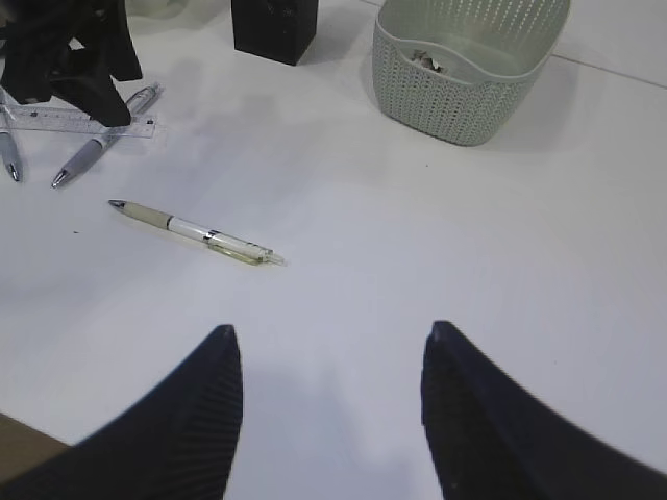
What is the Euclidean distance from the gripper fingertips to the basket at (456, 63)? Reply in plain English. Close to 14.4 inches.
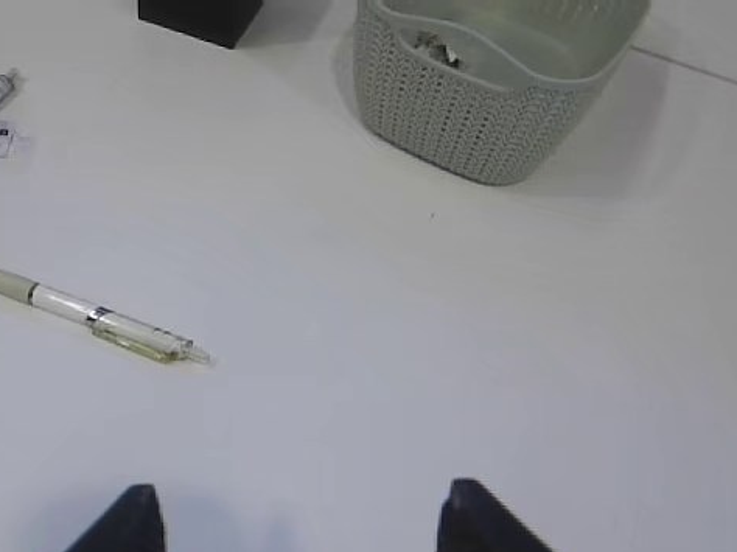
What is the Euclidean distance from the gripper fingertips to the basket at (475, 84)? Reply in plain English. Close to 13.9 inches.
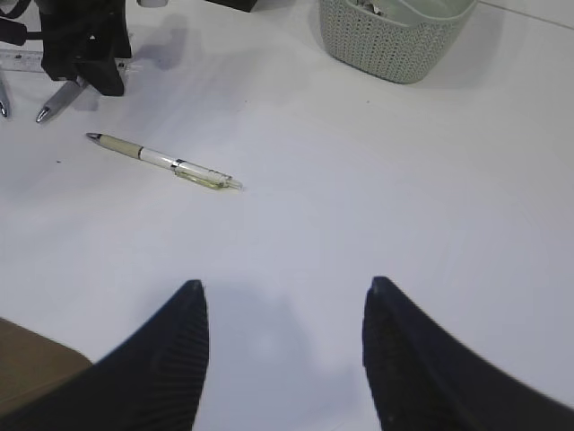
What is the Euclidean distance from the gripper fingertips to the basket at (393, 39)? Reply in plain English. Close to 14.7 inches.
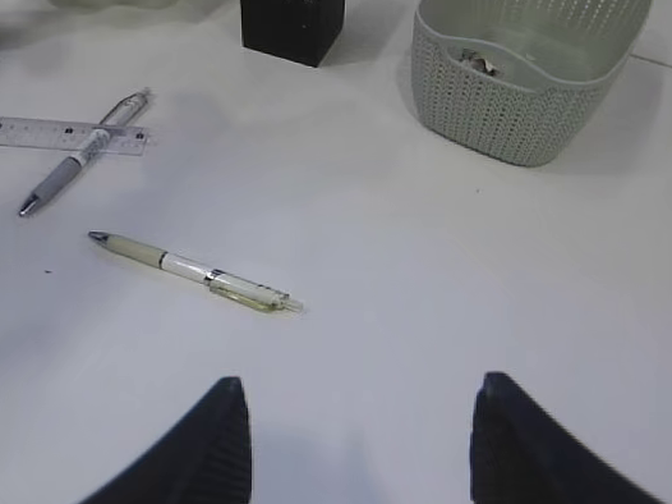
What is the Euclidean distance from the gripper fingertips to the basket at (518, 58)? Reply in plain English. Close to 14.0 inches.
